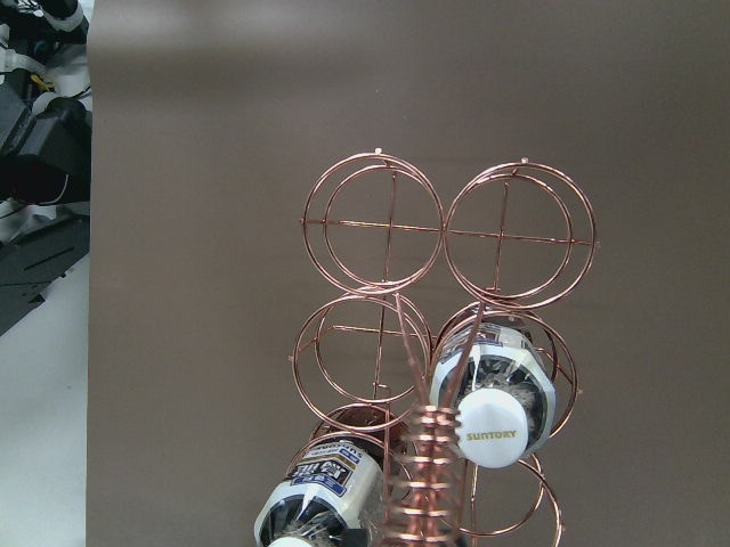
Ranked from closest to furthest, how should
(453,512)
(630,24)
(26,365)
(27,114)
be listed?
(453,512)
(630,24)
(27,114)
(26,365)

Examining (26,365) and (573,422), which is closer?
(573,422)

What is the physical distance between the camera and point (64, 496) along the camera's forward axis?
66.1cm

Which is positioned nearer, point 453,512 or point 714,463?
point 453,512

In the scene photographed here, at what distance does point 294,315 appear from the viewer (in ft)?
1.725

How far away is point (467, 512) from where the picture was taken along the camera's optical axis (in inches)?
20.40

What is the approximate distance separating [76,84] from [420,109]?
425mm

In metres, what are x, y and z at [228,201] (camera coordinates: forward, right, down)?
(0.526, -0.136, -0.075)

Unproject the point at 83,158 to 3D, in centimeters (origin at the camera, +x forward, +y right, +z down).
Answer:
(55.6, -29.6, -12.4)

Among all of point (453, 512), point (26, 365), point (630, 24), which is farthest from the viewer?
point (26, 365)

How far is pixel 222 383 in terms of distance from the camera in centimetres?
53.4

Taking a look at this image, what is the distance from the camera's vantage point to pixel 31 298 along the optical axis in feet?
2.027

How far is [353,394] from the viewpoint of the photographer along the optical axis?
1.720 ft

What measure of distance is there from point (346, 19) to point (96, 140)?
276 mm

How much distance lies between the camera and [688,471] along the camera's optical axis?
19.70 inches

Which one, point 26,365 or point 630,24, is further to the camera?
point 26,365

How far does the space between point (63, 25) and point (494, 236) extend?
52.3 centimetres

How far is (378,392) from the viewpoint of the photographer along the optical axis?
0.522 meters

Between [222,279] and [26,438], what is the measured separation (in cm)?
37.0

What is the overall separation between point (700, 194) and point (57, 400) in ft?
2.456

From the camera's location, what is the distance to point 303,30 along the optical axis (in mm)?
514

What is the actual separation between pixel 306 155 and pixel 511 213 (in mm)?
206

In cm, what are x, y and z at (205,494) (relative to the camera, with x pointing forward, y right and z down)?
(54.1, -16.3, 22.2)
